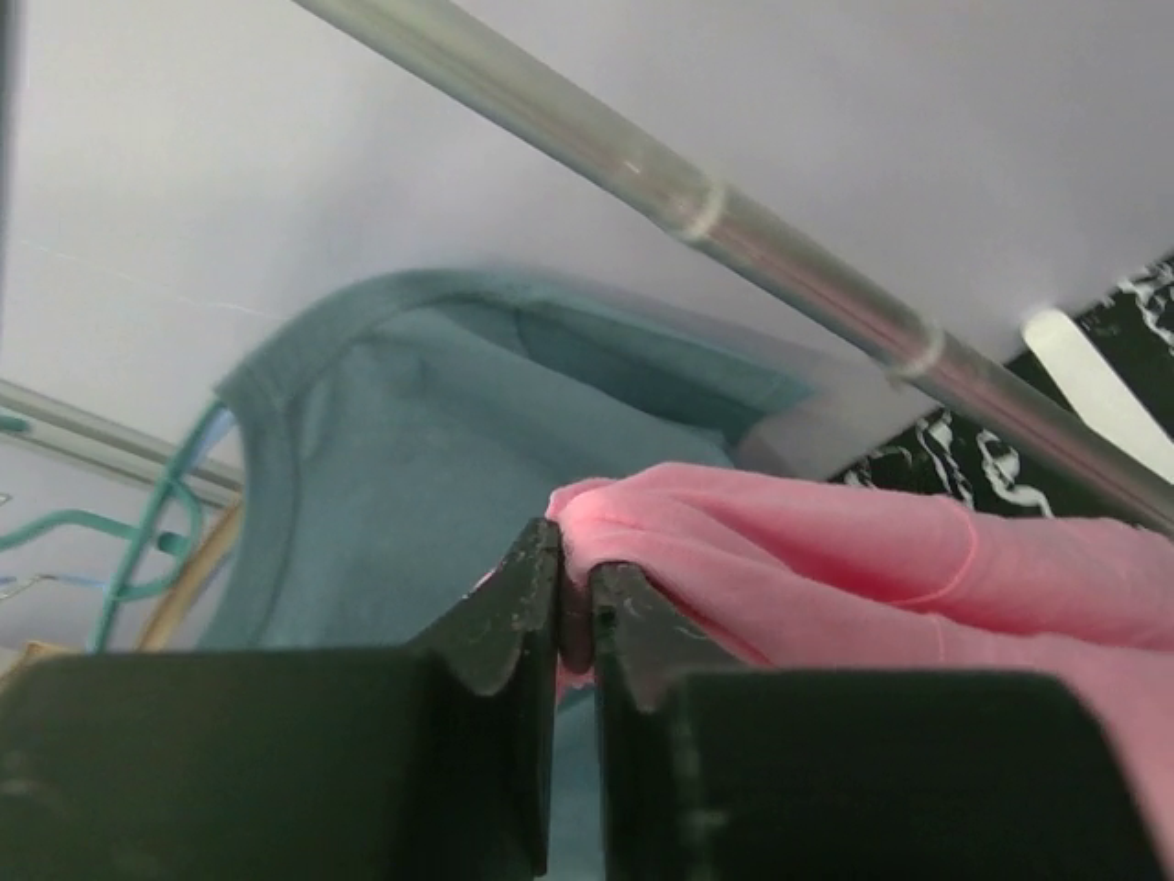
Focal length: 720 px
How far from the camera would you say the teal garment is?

39.4 centimetres.

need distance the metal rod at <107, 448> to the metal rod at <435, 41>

50.0 centimetres.

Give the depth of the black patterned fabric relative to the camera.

53.2 centimetres.

